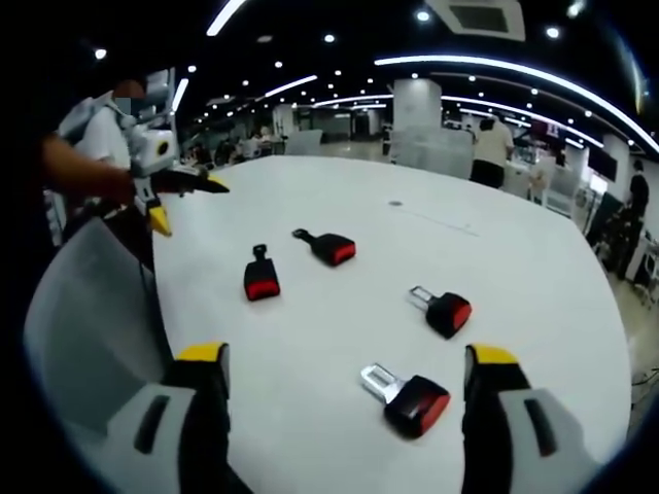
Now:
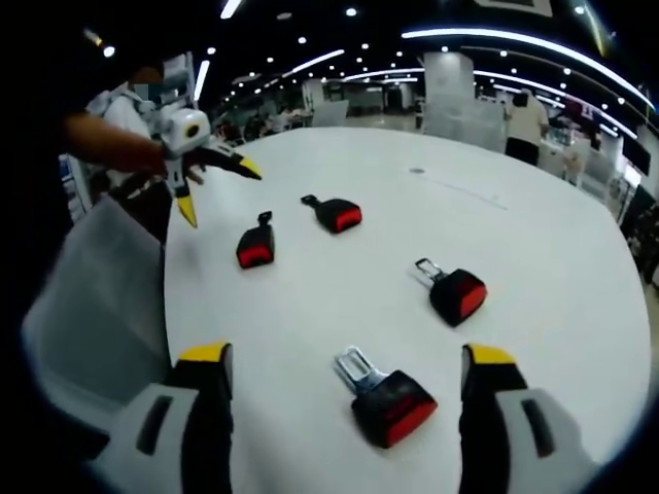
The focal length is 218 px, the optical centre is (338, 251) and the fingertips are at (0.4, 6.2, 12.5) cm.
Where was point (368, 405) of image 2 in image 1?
[397, 406]
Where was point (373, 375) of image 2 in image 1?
[396, 382]
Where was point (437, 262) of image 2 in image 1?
[428, 288]
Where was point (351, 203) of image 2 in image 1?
[345, 238]
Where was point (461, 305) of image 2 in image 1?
[453, 320]
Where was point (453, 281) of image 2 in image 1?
[444, 303]
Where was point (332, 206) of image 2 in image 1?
[327, 240]
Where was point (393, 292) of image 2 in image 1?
[395, 316]
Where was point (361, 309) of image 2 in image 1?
[371, 331]
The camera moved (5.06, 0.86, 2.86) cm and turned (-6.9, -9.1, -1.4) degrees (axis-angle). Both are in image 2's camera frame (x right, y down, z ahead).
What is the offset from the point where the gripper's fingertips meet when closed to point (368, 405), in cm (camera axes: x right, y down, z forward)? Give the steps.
Same point in image 1: (397, 406)
Lens distortion: too large to triangulate
Estimated depth ≈ 11.6 cm
Right of the camera ≈ 2.0 cm
Down from the camera ≈ 10.2 cm
Offset = (right, down, depth) - fingertips = (2.0, 10.2, 11.6) - (0.4, 6.2, 12.5) = (1.6, 4.0, -0.9) cm
Between the fingers? no
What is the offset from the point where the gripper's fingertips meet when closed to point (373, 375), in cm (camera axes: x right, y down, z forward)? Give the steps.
Same point in image 1: (396, 382)
Lens distortion: too large to triangulate
Estimated depth ≈ 14.5 cm
Right of the camera ≈ 2.7 cm
Down from the camera ≈ 9.4 cm
Offset = (right, down, depth) - fingertips = (2.7, 9.4, 14.5) - (0.4, 6.2, 12.5) = (2.3, 3.2, 2.0) cm
Between the fingers? no
